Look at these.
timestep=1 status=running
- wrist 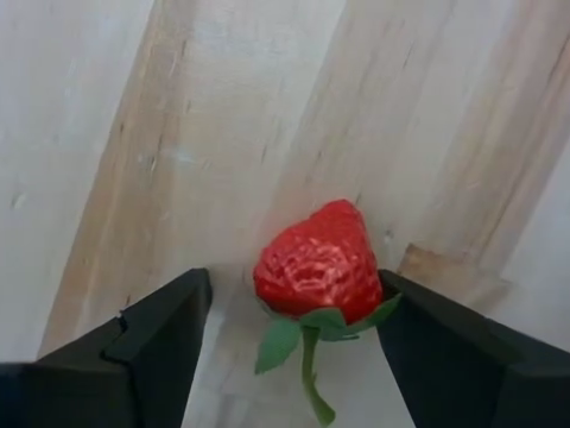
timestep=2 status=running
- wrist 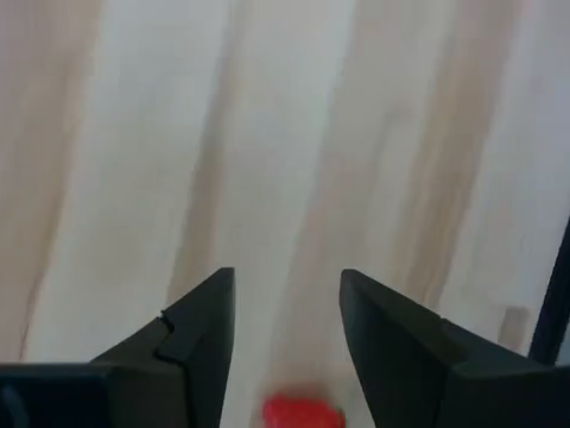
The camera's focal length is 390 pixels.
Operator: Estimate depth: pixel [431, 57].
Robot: Approx. 7.0 inches
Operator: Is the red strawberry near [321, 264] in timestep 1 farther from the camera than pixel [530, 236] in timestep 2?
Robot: No
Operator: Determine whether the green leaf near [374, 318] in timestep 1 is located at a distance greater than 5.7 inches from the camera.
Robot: No
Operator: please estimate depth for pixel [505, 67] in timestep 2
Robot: Approx. 7.6 inches
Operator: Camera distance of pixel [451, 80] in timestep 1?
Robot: Approx. 4.7 inches
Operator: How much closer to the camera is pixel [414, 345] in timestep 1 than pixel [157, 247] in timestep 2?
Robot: 2.3 inches
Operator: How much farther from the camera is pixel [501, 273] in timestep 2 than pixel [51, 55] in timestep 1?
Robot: 4.3 inches
